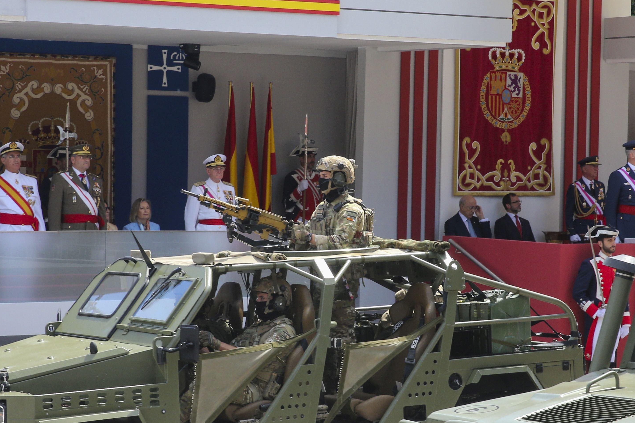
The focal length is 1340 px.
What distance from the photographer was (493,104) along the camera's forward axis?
16.6m

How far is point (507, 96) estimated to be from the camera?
1662cm

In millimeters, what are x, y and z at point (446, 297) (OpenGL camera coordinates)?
(901, -605, -9334)

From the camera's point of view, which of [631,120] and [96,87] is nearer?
[96,87]

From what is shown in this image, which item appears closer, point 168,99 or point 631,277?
point 631,277

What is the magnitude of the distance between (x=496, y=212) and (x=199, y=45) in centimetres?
419

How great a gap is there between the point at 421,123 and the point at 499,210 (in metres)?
1.51

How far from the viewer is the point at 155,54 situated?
53.5ft

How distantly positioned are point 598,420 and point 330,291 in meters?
3.18

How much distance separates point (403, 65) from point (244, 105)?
2.10 metres

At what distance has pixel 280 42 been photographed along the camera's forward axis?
1579 centimetres

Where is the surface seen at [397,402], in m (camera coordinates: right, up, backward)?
(0.54, -1.29, -9.05)

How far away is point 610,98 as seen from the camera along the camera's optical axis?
17.3 metres

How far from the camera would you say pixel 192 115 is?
1671cm

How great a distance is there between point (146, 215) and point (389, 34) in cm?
337

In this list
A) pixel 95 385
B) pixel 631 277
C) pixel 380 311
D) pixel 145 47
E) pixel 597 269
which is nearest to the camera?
pixel 631 277

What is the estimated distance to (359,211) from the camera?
377 inches

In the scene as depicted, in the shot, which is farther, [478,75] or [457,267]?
[478,75]

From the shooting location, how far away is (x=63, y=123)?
15848 millimetres

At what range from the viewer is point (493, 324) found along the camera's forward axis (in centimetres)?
965

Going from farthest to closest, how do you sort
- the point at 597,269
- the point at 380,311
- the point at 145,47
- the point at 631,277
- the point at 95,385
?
1. the point at 145,47
2. the point at 597,269
3. the point at 380,311
4. the point at 95,385
5. the point at 631,277

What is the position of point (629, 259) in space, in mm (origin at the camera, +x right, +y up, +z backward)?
(1579, -244, -6737)

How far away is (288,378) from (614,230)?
259 inches
